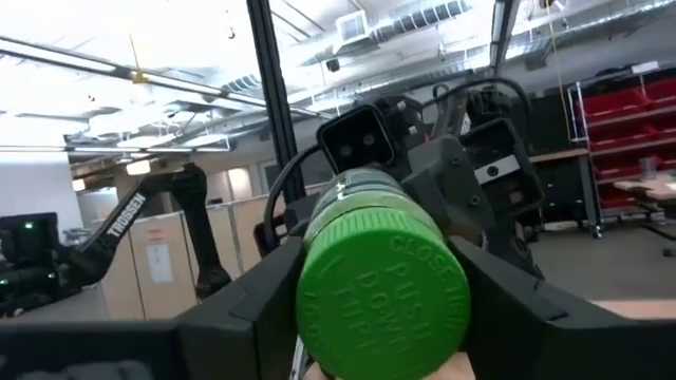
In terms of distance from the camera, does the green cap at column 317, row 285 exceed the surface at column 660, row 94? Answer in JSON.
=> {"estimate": false}
